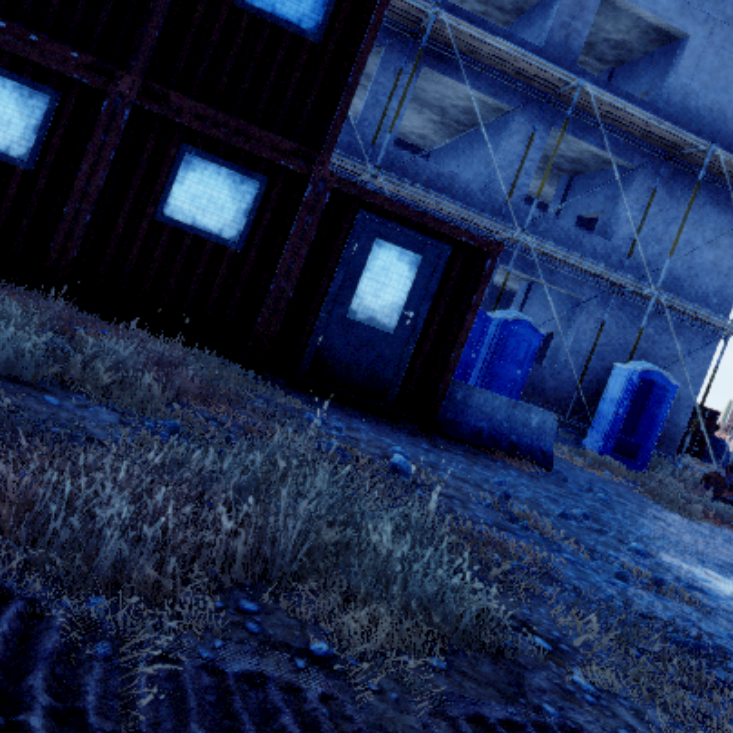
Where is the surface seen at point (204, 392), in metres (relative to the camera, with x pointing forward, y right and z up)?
(4.75, -1.36, -0.20)

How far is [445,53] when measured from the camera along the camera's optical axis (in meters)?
14.4

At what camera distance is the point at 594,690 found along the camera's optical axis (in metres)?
2.80

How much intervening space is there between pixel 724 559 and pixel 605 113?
1218cm

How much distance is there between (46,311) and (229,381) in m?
1.81

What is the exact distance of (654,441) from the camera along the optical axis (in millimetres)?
14453

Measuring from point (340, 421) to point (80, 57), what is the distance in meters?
4.92

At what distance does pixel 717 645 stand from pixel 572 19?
16.2m

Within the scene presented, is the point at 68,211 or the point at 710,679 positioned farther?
the point at 68,211

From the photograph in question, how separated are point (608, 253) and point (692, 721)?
52.0ft

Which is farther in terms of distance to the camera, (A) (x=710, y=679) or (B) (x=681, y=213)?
(B) (x=681, y=213)

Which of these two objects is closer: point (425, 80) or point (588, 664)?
point (588, 664)

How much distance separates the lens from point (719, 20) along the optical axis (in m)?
16.5

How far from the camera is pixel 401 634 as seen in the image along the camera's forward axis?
248cm

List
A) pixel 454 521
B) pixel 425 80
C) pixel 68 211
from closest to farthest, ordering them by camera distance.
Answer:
1. pixel 454 521
2. pixel 68 211
3. pixel 425 80

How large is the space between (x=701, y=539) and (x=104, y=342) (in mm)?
7579

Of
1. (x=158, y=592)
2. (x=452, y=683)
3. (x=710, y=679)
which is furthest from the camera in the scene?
(x=710, y=679)

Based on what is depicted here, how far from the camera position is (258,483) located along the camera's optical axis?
10.6ft

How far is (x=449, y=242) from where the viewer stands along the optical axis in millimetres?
7308

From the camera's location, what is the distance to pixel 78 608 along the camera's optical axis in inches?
72.3

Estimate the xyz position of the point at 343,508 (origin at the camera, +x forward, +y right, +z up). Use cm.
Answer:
(322, -14, -74)

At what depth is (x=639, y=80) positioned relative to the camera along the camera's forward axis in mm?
18602

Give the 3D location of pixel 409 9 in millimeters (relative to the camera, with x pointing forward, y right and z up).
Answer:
(13241, 1011, 8619)
